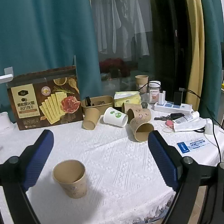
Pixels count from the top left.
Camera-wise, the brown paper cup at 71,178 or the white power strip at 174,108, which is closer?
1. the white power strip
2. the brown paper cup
2. the brown paper cup
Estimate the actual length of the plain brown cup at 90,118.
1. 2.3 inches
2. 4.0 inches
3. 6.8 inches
2. 4.0 inches
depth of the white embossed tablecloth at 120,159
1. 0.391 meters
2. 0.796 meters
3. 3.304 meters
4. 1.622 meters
1. 0.391 meters
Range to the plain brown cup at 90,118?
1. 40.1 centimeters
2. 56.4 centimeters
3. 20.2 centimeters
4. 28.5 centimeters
2. 56.4 centimeters
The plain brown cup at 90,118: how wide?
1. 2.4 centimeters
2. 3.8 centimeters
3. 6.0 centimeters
3. 6.0 centimeters
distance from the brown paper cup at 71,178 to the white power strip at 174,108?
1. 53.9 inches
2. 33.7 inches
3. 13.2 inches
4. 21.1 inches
4. 21.1 inches
